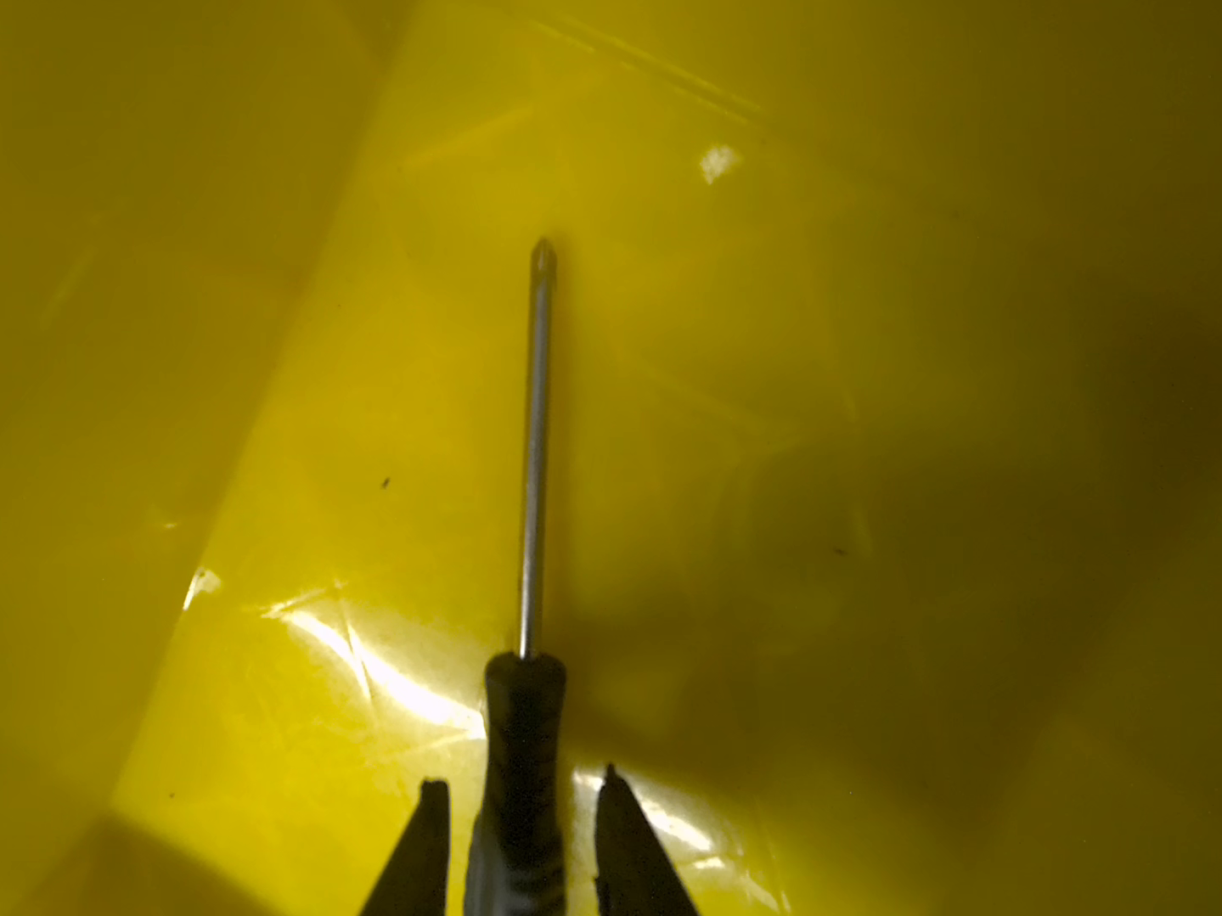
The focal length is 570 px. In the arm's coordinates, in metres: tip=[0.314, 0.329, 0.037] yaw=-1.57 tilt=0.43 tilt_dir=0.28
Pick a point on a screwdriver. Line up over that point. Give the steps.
Screwdriver: pixel (520, 744)
Spot straight below the gripper: (545, 794)
Offset right in the picture ≈ -0.005 m
Offset up in the picture ≈ 0.008 m
Picture right, in the arm's axes = (cos(yaw), sin(yaw)) = (cos(-1.57), sin(-1.57)) = (0.001, -1.000)
Picture up, in the arm's axes = (-sin(yaw), cos(yaw)) = (1.000, 0.001)
Move = offset right * picture right + offset up * picture up = -0.005 * (0.001, -1.000) + 0.008 * (1.000, 0.001) = (0.008, 0.005) m
New position = tip + move = (0.314, 0.329) + (0.008, 0.005) = (0.322, 0.334) m
Length of the move = sqrt(0.008^2 + 0.005^2) = 0.009 m
Lined up to begin with (within 0.02 m)? 0.009 < 0.02, so yes
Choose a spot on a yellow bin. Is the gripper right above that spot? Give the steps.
Yellow bin: pixel (5, 346)
Spot straight below the gripper: (545, 794)
Offset right in the picture ≈ -0.064 m
Offset up in the picture ≈ 0.068 m
Picture right, in the arm's axes = (cos(yaw), sin(yaw)) = (cos(-1.57), sin(-1.57)) = (0.001, -1.000)
Picture up, in the arm's axes = (-sin(yaw), cos(yaw)) = (1.000, 0.001)
Move = offset right * picture right + offset up * picture up = -0.064 * (0.001, -1.000) + 0.068 * (1.000, 0.001) = (0.068, 0.064) m
New position = tip + move = (0.314, 0.329) + (0.068, 0.064) = (0.382, 0.393) m
Length of the move = sqrt(0.068^2 + 0.064^2) = 0.093 m
Lined up (within 0.02 m)? 0.093 >= 0.02, so no
